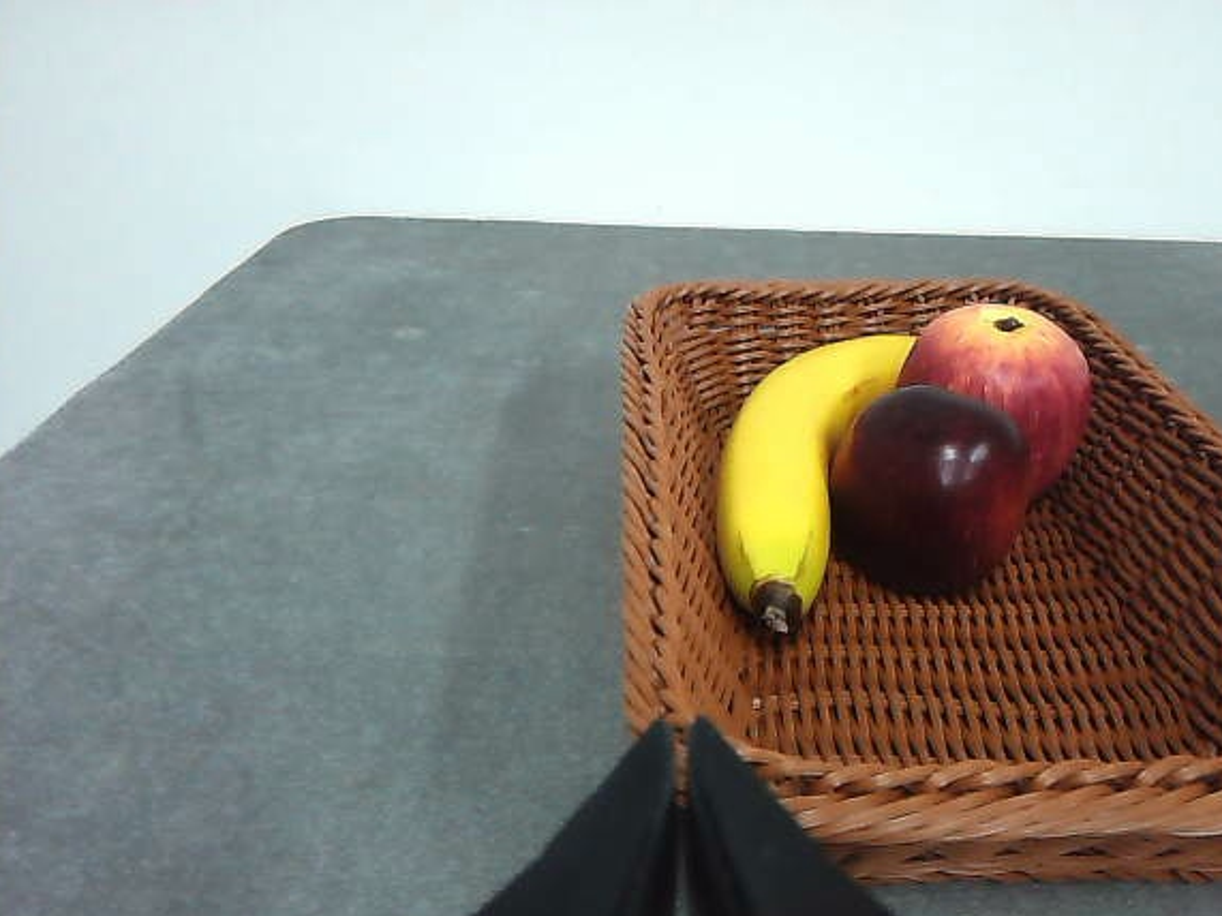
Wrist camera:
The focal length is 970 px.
Input: How about the dark maroon fruit seen at [929, 484], does it exceed 0.1m across?
Output: nope
Input: How far off is the dark maroon fruit seen at [929, 484] from the red-orange fruit seen at [1004, 362]? Answer in a sentence.
Output: The straight-line distance between the red-orange fruit seen at [1004, 362] and the dark maroon fruit seen at [929, 484] is 0.07m.
Input: Which one's nearer, the wicker basket or the banana? Answer in a sentence.
Output: The wicker basket and the banana differ in depth, and the closer of them is the wicker basket.
Input: Camera distance of the dark maroon fruit seen at [929, 484]? Answer in a sentence.
Output: The camera depth at the dark maroon fruit seen at [929, 484] is 0.30m.
